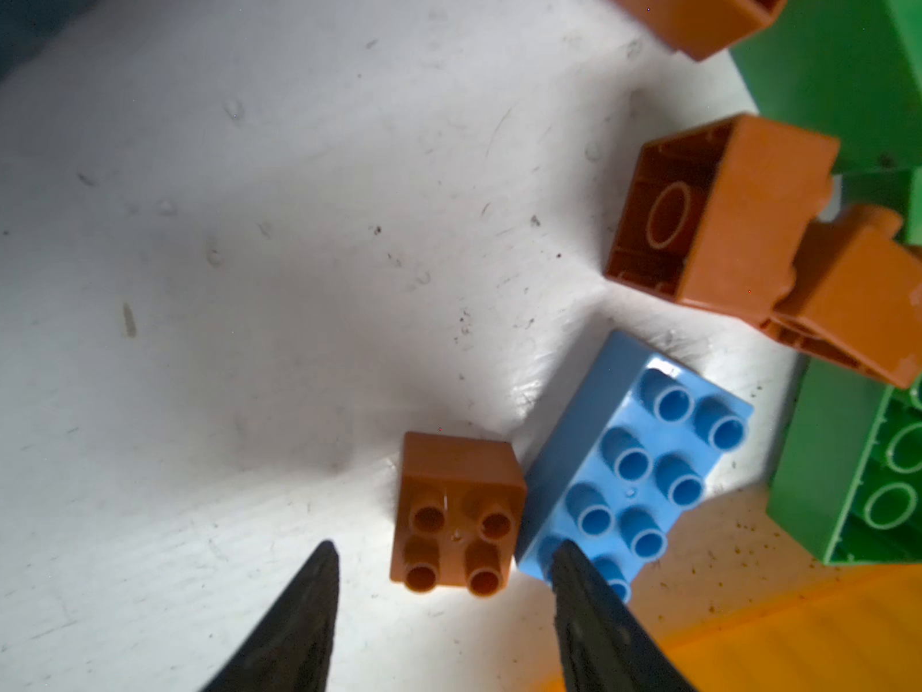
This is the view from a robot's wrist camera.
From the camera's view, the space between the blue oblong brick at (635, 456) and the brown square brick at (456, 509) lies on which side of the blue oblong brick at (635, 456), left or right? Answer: left
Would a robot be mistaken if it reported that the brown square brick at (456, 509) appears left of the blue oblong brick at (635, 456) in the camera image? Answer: no
